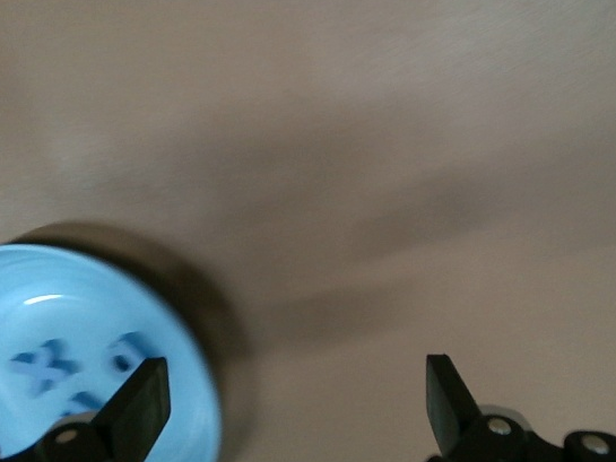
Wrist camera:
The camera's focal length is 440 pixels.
Please report the left/right offset of the blue plate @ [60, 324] from the gripper. Round it. 15 centimeters left or so.
What is the projected distance from the fingertips to the blue plate along the approach direction? Round it. 9 centimeters more.
